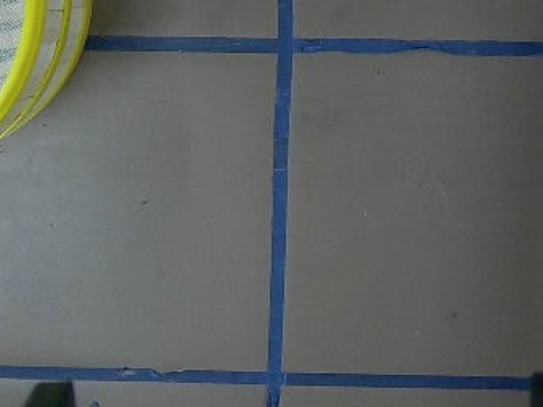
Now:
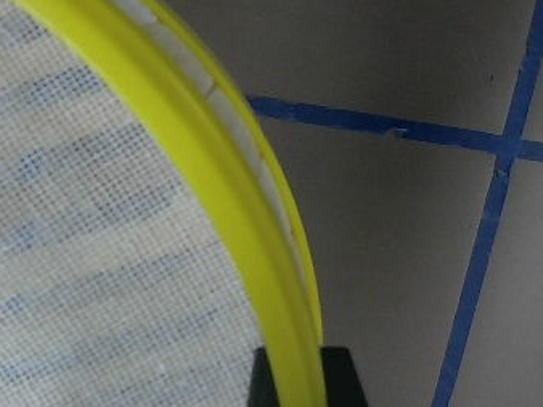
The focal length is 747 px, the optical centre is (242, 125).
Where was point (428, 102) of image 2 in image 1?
out of view
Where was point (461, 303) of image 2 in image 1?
out of view
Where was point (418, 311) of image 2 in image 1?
out of view
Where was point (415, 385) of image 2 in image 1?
out of view
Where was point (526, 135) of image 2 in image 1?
out of view
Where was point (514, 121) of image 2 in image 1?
out of view
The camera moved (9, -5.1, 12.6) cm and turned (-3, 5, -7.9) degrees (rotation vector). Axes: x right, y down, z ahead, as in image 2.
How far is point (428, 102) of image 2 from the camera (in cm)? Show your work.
Same point in image 1: out of view, so can't triangulate
Estimated depth ≈ 36.9 cm
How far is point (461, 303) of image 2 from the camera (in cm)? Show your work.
Same point in image 1: out of view, so can't triangulate
Estimated depth ≈ 39.5 cm
